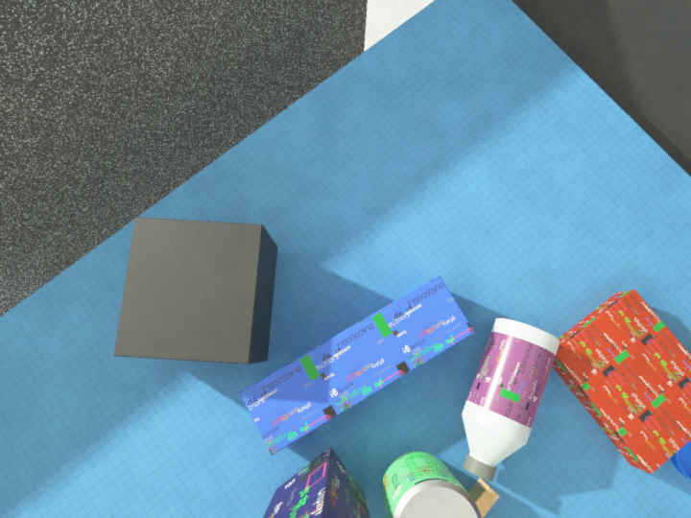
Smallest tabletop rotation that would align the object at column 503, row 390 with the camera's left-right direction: 67 deg
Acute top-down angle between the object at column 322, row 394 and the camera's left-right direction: 30 deg
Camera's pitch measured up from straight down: 11 deg
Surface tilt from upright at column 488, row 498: 89 deg
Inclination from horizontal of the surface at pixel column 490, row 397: 40 deg
